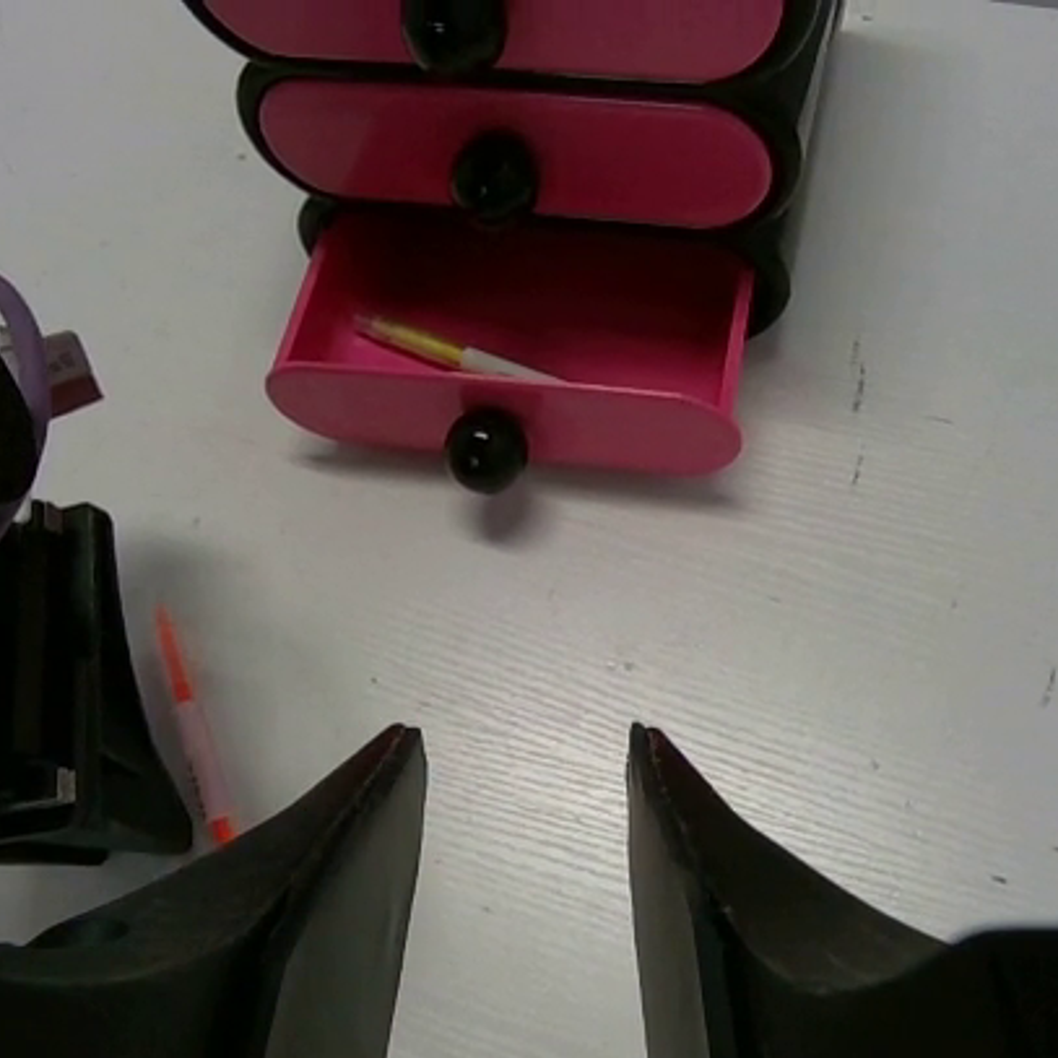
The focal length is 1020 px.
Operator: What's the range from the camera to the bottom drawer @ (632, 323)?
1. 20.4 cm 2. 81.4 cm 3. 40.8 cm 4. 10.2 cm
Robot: 3.
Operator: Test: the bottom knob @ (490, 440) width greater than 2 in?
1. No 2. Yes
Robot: 1.
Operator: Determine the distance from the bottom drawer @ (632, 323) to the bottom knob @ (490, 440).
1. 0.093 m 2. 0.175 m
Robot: 1.
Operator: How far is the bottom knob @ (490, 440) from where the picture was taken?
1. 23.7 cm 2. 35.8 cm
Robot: 2.
